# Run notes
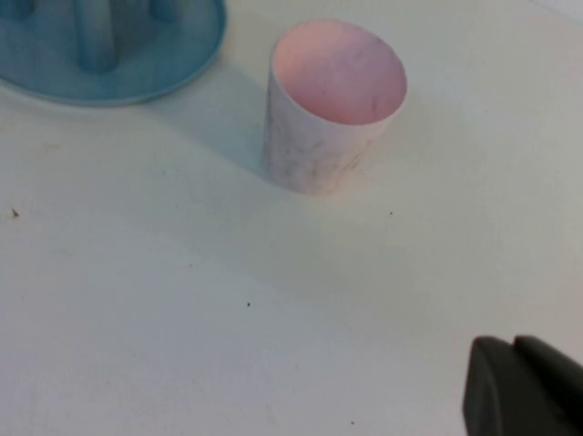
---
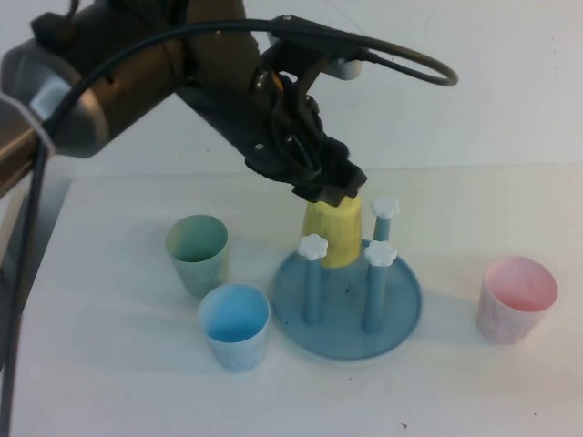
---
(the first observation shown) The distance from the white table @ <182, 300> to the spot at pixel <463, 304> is 174 mm.
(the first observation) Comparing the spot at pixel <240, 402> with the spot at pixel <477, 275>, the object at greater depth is the spot at pixel <477, 275>.
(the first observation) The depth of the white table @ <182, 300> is 310 mm.
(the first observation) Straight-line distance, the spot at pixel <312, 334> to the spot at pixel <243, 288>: 48 mm.
